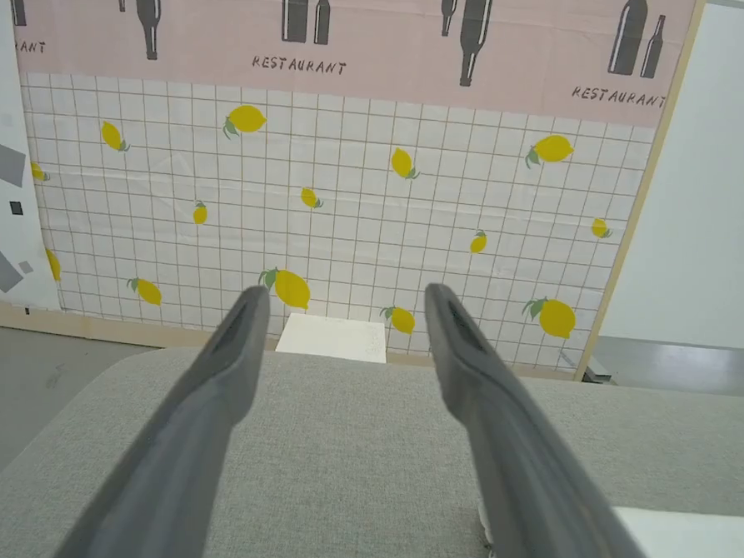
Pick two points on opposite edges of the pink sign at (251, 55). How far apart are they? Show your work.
Real size ≈ 124.2 cm
Opposite edges: (20, 55), (679, 55)
Size in pixels = 679 − 20 = 659 px
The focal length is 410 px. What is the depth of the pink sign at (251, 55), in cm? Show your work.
Distance = focal length × real size ÷ size in pixels = 410 × 124.2 ÷ 659 = 77.3 cm
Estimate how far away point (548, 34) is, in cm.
70.8
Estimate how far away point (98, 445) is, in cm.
30.4
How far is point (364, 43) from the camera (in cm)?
73.8
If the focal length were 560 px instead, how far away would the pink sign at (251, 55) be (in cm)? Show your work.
Distance = focal length × real size ÷ size in pixels = 560 × 124.2 ÷ 659 = 105.5 cm
